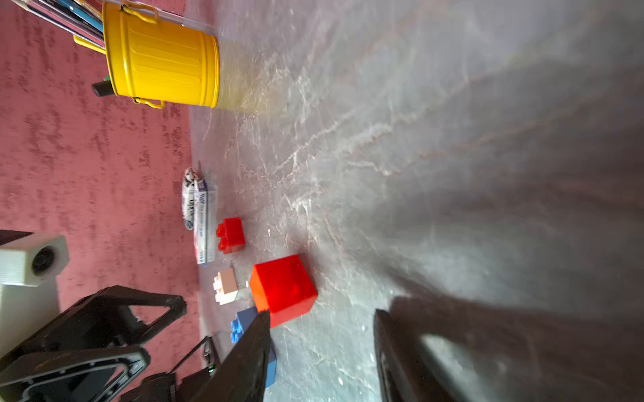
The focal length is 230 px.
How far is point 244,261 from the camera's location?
0.271m

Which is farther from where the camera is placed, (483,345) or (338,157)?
(338,157)

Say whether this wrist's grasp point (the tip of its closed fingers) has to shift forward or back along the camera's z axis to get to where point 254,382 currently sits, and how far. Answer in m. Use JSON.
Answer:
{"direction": "back", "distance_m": 0.018}

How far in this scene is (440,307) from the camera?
7.8 centimetres

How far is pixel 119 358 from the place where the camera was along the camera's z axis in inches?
6.58

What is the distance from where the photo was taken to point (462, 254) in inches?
2.79

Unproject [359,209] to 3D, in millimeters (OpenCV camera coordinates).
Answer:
(19, 5, 107)

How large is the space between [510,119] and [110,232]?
0.792m

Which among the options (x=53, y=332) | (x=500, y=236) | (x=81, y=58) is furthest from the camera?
(x=81, y=58)

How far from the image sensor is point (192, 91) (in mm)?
307

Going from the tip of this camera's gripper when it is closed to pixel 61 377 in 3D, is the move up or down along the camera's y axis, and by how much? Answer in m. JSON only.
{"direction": "down", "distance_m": 0.065}

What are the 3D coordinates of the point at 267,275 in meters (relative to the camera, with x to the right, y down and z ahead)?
(-0.031, 0.046, 0.141)

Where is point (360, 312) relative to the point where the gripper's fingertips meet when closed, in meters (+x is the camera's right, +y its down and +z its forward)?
(0.020, 0.002, 0.015)

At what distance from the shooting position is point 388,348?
8.0 cm

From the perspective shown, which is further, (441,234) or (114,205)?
(114,205)

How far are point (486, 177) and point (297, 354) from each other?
17.0 centimetres

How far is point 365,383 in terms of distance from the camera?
11.1 centimetres

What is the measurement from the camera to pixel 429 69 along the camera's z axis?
0.075 m

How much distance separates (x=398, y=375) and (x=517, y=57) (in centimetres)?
9.0

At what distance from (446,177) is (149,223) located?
0.755 m

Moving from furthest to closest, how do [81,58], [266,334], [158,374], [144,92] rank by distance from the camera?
1. [81,58]
2. [158,374]
3. [144,92]
4. [266,334]

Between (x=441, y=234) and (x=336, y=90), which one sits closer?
(x=441, y=234)

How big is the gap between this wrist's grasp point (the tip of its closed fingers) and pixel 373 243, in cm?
4.0

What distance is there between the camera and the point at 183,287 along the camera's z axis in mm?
691

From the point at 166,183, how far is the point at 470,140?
29.31 inches

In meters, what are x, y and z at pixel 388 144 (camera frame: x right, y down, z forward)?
(0.028, -0.020, 0.091)

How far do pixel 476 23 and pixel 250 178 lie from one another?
8.12 inches
